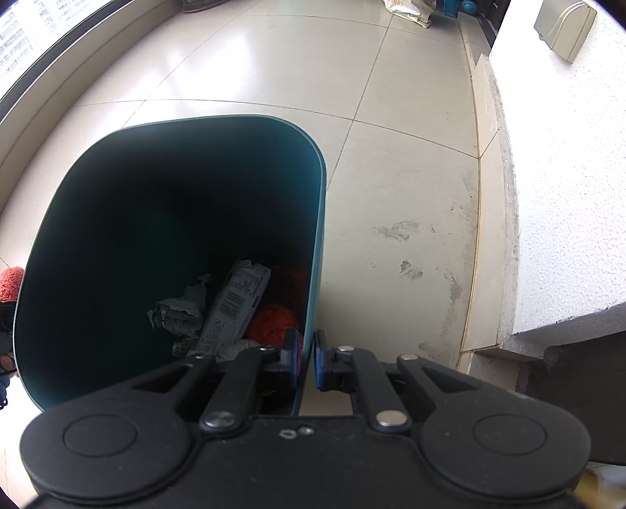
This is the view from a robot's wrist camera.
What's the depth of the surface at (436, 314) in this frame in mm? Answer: It's 400 millimeters away.
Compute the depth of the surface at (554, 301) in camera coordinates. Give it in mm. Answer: 220 millimeters from the camera.
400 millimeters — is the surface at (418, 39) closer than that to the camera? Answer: no
